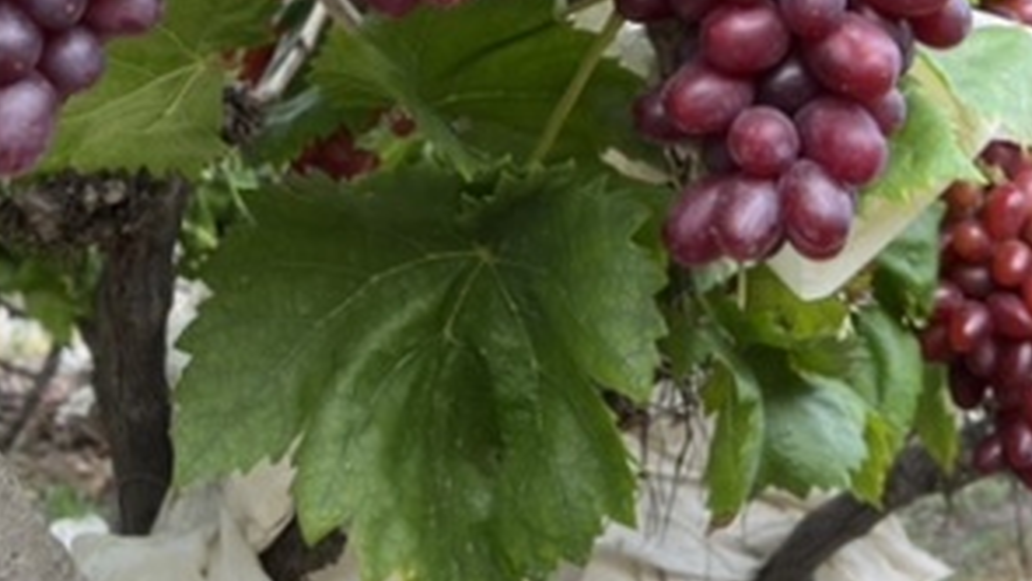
Question: Quick one: depth of the green grape leaf @ (432,372) in mm?
Answer: It's 1032 mm away.

Question: Okay, how far behind the spot at (582,124) does the spot at (1012,253) sit in mm?
Answer: The gap is 353 mm.

Question: Estimate the true distance between the green grape leaf @ (432,372) and the spot at (47,26). Measure in mm.
Answer: My estimate is 355 mm.

Question: what is distance of the spot at (47,26) to the camera
Measure in mm.
Answer: The spot at (47,26) sits about 709 mm away.

